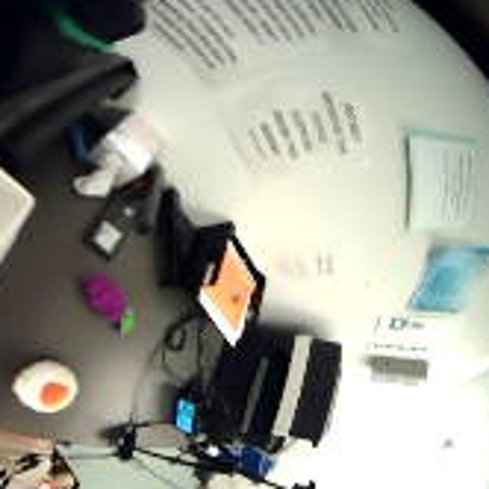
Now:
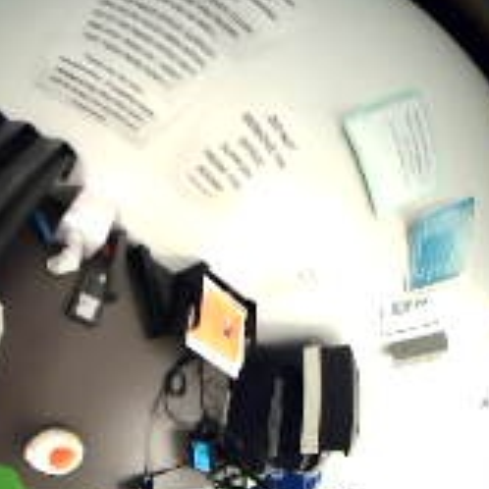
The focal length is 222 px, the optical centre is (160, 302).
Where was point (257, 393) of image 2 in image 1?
[243, 367]
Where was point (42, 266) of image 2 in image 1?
[68, 183]
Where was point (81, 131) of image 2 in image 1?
[152, 54]
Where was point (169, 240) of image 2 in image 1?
[202, 191]
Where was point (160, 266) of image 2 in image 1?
[184, 216]
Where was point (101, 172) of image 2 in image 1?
[157, 102]
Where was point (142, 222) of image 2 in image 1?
[183, 164]
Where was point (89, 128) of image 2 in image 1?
[163, 53]
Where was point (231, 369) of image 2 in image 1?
[231, 336]
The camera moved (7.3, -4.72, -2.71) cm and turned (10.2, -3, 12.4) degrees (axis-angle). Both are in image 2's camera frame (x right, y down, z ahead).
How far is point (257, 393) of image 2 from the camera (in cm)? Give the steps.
In image 1: (243, 367)
Lens distortion: too large to triangulate
Estimated depth ≈ 109.7 cm
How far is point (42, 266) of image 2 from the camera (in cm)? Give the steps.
In image 1: (68, 183)
Lens distortion: too large to triangulate
Estimated depth ≈ 53.8 cm
